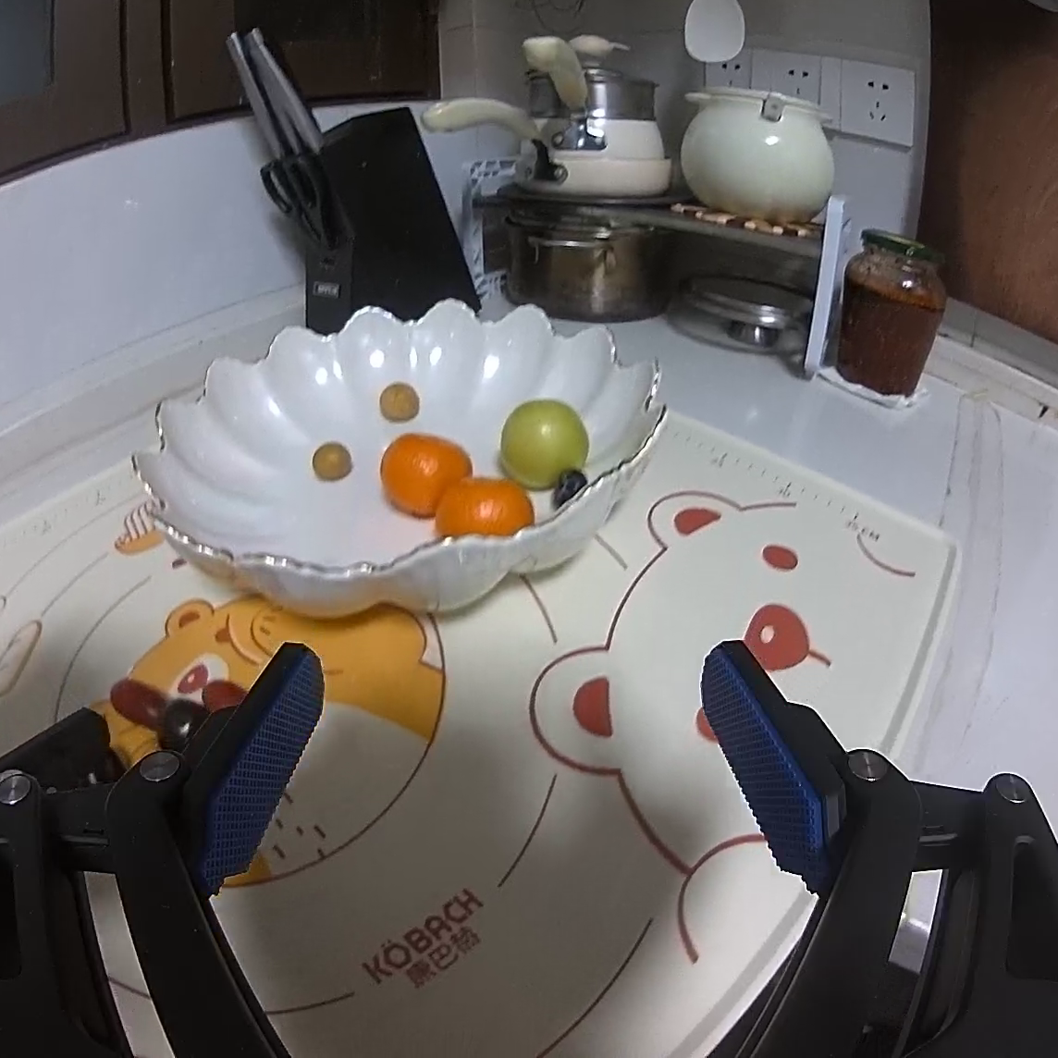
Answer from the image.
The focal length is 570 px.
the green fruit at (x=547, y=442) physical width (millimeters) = 47
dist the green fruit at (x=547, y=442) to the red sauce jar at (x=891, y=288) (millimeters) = 354
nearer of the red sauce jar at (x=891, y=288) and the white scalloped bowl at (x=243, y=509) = white scalloped bowl
